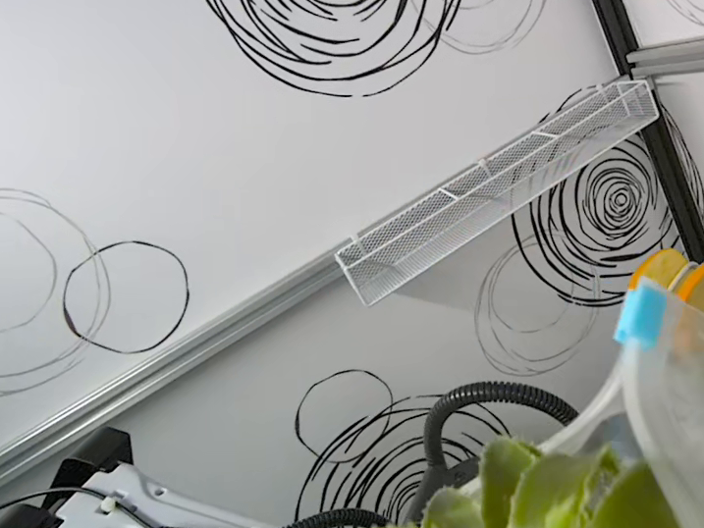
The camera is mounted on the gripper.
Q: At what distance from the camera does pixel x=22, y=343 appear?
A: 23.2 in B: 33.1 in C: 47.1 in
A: B
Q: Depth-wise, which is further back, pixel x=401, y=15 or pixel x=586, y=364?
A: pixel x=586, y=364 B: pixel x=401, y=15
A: A
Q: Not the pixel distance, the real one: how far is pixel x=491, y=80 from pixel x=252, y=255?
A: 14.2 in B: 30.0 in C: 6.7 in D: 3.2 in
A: A
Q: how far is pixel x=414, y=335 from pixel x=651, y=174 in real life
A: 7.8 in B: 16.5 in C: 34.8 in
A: B
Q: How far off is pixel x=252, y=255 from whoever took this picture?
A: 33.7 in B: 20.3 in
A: A
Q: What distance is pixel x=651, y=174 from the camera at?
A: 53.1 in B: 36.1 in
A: B
